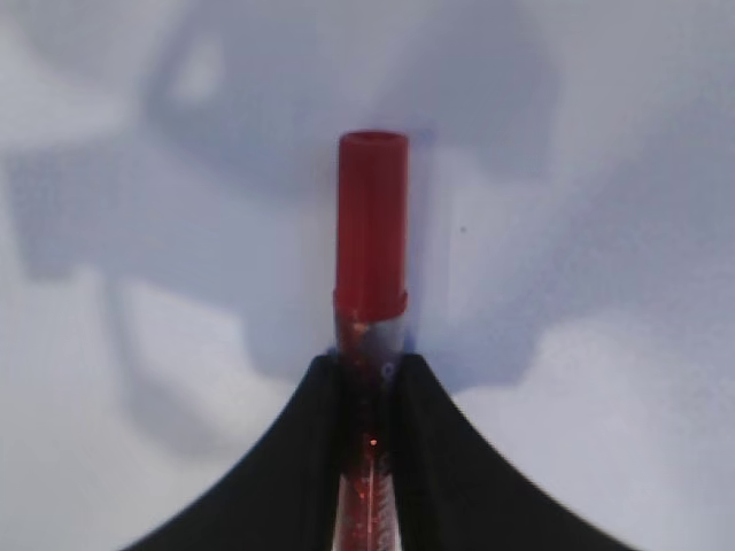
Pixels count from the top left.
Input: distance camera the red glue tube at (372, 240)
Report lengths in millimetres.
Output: 99 millimetres
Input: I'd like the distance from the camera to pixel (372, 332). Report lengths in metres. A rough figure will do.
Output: 0.10 metres
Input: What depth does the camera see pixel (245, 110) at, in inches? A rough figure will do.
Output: 4 inches
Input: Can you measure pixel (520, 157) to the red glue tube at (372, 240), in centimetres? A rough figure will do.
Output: 3 centimetres
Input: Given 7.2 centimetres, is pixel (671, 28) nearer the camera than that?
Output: No
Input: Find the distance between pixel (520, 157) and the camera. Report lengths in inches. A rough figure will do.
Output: 4 inches
